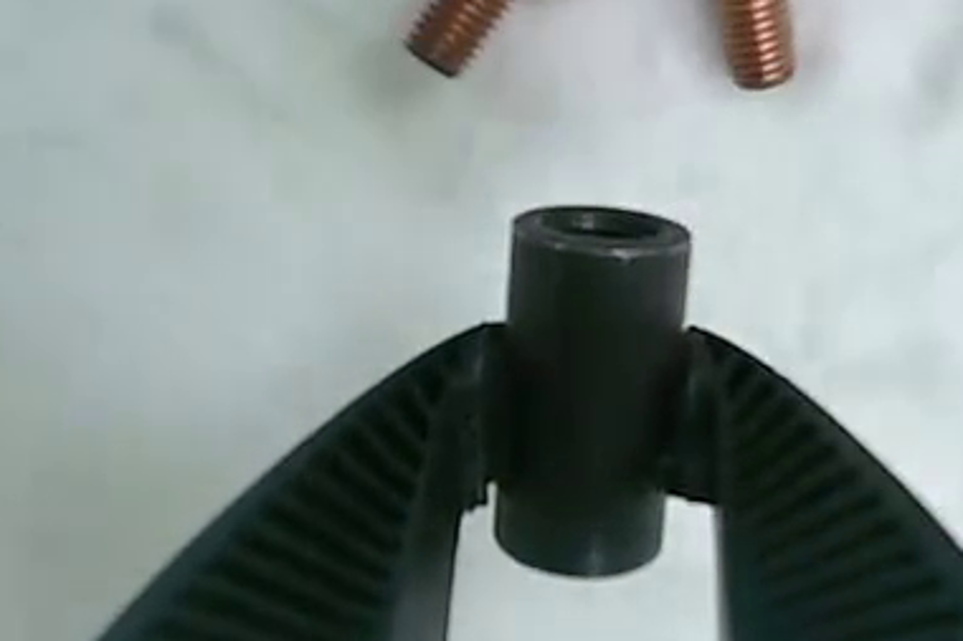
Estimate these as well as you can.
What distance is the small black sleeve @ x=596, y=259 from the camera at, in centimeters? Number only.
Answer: 11.9
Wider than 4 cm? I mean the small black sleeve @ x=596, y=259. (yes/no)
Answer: No
